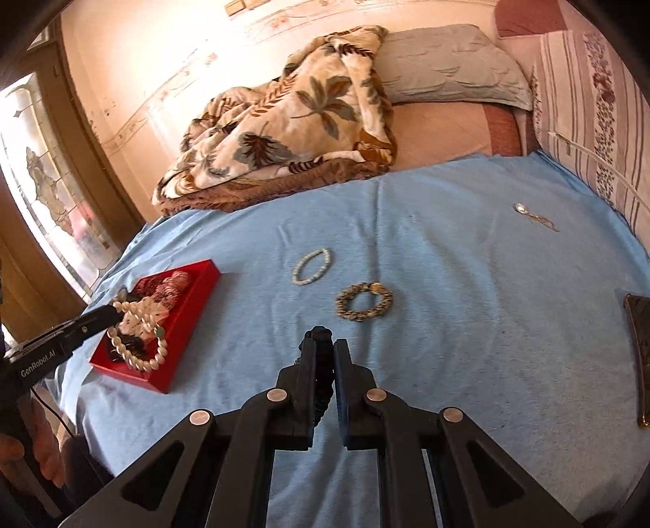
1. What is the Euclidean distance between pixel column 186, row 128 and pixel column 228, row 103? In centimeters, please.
Somewhere around 31.6 cm.
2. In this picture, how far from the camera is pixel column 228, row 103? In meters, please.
About 0.670 m.
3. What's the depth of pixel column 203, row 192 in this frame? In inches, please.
Roughly 26.1 in.
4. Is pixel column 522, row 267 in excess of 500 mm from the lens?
No.
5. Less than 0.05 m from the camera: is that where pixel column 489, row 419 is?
No.
